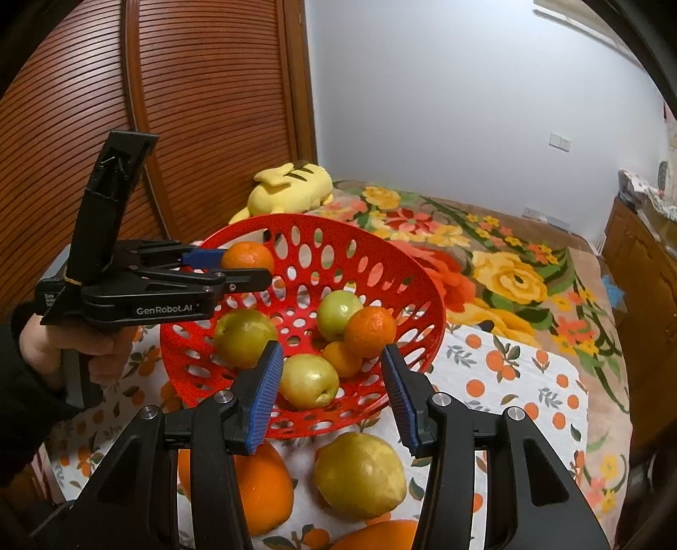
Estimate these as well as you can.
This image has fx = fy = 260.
Operator: Tell me how far into the scene the surface at (202, 283) sits, measured from the camera.
Robot: roughly 6.0 in
Operator: In terms of depth, which comes first from the camera: the surface at (387, 148) or the surface at (369, 336)?
Robot: the surface at (369, 336)
Operator: is the surface at (173, 210) more distant from the lens than the surface at (462, 350)
Robot: yes
Operator: Tell me the distance from the viewpoint to the surface at (108, 301).
Robot: roughly 3.8 in
